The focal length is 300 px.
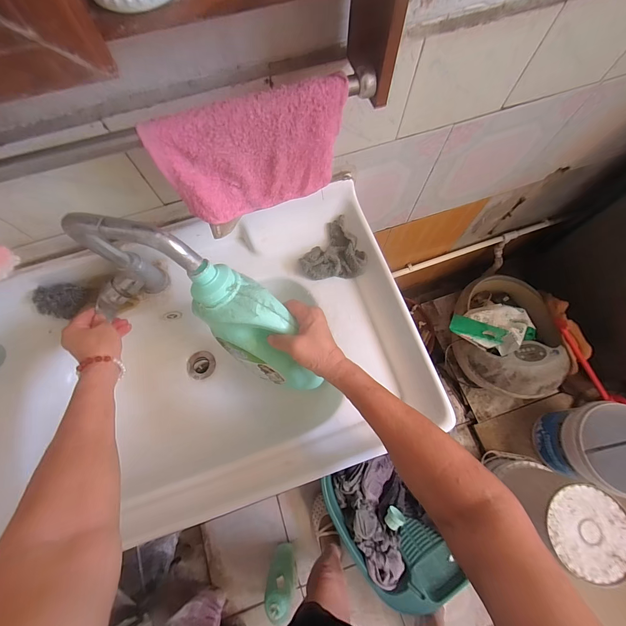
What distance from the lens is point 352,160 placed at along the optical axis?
533mm

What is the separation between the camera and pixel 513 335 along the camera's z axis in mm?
1064

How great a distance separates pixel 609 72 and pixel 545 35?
9.10 inches

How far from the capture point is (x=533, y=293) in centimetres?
116.3

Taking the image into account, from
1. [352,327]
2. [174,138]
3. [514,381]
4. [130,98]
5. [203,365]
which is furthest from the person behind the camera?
[514,381]

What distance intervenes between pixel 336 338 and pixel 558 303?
3.482 feet

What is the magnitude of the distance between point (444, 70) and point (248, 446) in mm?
724

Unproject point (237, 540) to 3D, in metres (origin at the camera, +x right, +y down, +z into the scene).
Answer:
(-0.284, 0.858, 1.140)

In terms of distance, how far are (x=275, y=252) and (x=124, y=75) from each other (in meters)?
0.317

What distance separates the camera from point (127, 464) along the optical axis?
0.557 metres

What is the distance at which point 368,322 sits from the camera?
528 mm

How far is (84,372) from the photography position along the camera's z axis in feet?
1.255

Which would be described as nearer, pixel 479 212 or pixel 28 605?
pixel 28 605

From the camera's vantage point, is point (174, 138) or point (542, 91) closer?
point (174, 138)

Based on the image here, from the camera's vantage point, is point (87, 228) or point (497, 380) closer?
point (87, 228)

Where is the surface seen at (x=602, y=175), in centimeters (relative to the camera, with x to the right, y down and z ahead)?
(91.0, -43.1, 95.1)

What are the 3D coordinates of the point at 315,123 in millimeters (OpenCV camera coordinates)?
(3, -211, 337)

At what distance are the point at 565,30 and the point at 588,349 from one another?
3.461 ft

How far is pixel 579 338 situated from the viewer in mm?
1081

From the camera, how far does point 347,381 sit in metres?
0.359

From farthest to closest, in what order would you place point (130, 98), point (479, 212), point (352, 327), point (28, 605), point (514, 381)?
point (514, 381) > point (479, 212) > point (352, 327) > point (130, 98) > point (28, 605)

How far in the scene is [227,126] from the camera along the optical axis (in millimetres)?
310

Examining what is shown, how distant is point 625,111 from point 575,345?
0.734m
